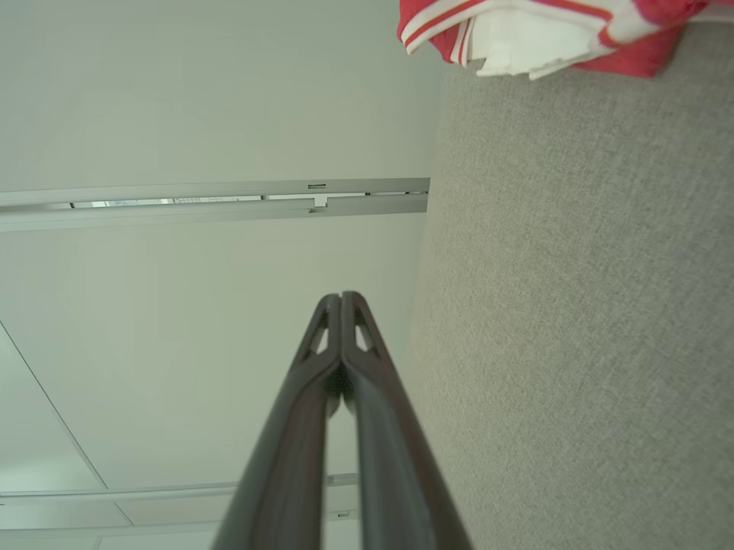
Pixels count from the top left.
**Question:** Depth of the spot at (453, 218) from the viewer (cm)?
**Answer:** Approx. 35 cm.

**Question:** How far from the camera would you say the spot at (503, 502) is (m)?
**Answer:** Approx. 0.27 m.

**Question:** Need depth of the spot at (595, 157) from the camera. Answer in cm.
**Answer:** Approx. 18 cm.

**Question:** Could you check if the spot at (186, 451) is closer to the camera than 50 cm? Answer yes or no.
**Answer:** No.

